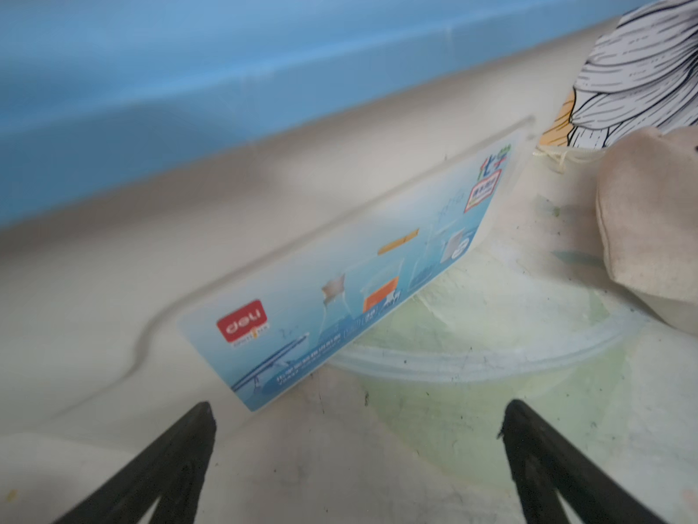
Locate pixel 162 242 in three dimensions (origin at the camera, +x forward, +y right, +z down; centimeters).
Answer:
(6.9, -4.2, -0.4)

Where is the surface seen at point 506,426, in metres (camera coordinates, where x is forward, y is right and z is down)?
(0.095, 0.051, 0.050)

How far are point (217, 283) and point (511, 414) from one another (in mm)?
97

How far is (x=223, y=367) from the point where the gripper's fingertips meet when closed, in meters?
0.06

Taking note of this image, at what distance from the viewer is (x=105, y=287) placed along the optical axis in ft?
0.23

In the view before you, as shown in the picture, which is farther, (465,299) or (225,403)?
(465,299)

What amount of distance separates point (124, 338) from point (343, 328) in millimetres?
99

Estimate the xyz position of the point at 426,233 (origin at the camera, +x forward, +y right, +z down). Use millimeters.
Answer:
(151, 41, -14)

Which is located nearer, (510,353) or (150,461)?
(150,461)

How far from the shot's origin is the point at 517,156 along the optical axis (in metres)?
0.16

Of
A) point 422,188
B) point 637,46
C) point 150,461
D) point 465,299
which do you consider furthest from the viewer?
point 637,46

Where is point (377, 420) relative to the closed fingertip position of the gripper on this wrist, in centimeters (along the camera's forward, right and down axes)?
(7.0, 1.2, 3.5)

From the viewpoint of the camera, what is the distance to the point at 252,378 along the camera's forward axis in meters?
0.14

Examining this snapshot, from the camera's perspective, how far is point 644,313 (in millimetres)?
201

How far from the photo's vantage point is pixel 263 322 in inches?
4.44

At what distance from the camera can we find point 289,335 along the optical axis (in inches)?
5.15

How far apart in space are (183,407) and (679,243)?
27.9 cm

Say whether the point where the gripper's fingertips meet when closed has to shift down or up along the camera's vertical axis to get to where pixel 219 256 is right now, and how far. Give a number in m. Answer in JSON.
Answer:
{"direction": "up", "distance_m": 0.049}

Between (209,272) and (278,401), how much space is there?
4.64 inches

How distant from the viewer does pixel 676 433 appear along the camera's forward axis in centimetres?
15.6

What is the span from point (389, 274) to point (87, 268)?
117mm

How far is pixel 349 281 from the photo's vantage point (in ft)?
0.43

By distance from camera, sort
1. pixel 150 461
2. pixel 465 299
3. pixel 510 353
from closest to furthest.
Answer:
pixel 150 461, pixel 510 353, pixel 465 299

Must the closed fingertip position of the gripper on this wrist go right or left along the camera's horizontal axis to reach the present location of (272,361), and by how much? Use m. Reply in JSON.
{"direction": "left", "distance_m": 0.039}

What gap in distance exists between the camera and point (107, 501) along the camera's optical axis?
0.210ft

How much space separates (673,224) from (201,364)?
27.7 centimetres

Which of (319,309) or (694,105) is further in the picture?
(694,105)
